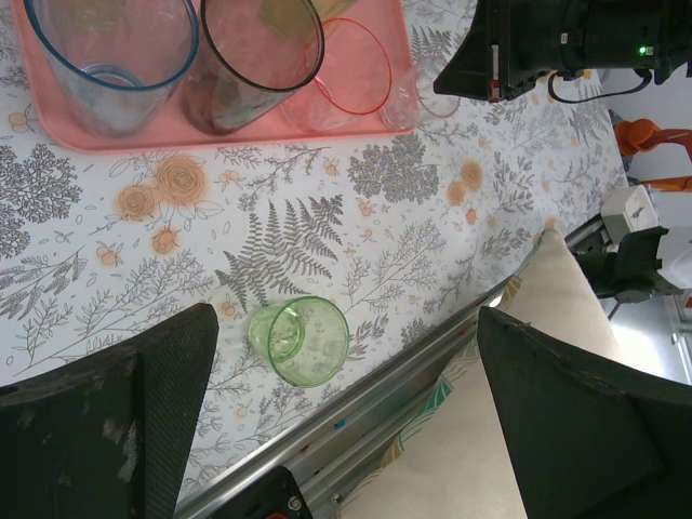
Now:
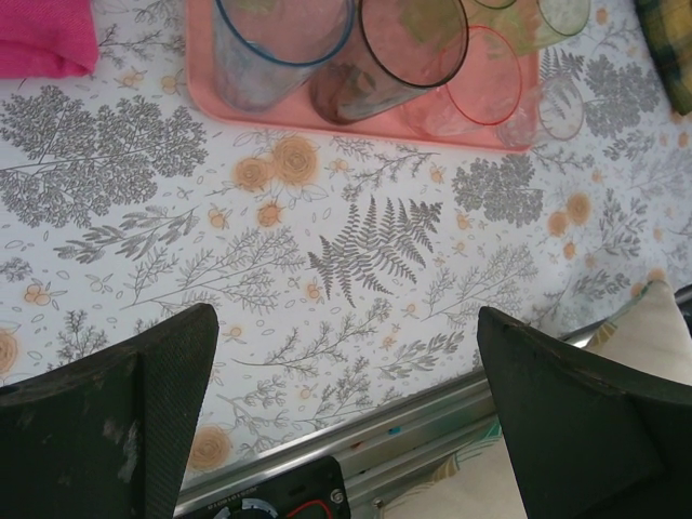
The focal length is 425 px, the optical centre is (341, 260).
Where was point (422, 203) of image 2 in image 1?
[322, 199]
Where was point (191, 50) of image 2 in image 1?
[36, 81]
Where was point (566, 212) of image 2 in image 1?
[461, 181]
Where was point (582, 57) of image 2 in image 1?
[448, 33]
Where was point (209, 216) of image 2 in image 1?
[98, 255]
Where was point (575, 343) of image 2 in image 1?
[493, 300]
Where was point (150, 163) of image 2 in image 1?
[16, 212]
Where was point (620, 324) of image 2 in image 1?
[524, 277]
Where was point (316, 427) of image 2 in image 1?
[260, 442]
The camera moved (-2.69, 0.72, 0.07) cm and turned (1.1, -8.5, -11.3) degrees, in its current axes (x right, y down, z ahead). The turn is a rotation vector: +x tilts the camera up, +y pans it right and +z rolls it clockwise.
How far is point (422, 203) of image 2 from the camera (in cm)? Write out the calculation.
In image 1: (322, 199)
Lens distortion: small
Without the rotation = (322, 199) rotated by (-1.1, 8.5, 11.3) degrees = (396, 211)
Parallax in x = 396 - 422 = -26 px
Pixels from centre = 396 - 341 = 55 px
Depth = (focal length × move right - pixels from centre × move ahead) / parallax = (425 × (-2.69) - 55 × 0.07) / (-26) = (-1143.25 - 3.85) / (-26) = -1147.1 / (-26) = 44.1 cm
